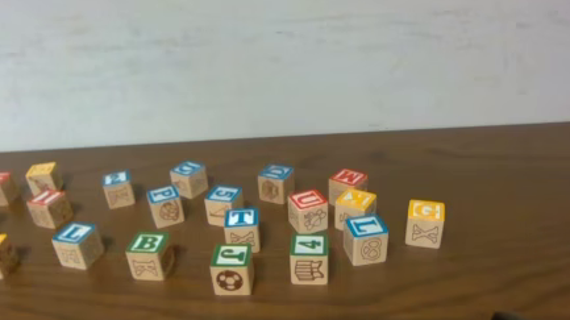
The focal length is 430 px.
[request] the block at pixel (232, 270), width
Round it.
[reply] 3 cm
